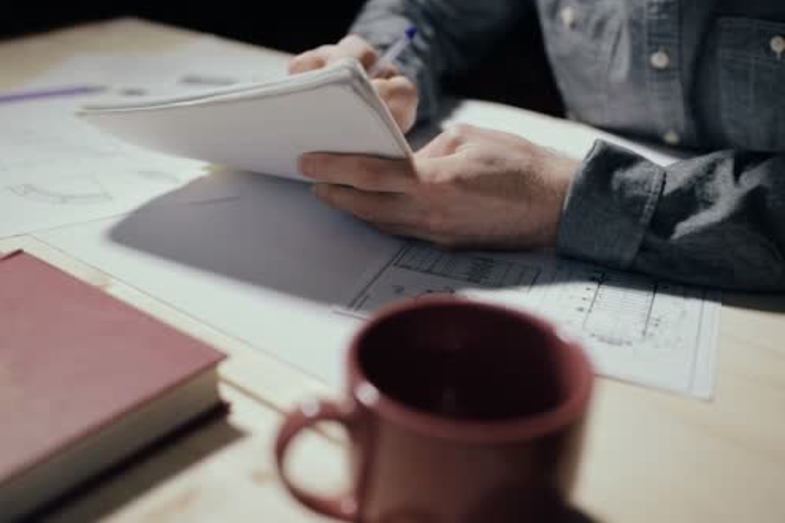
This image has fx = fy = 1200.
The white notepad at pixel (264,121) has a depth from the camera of 87 cm.
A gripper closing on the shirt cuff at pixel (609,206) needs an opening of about 6 cm.
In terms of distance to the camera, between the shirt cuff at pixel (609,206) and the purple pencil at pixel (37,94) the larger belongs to the purple pencil.
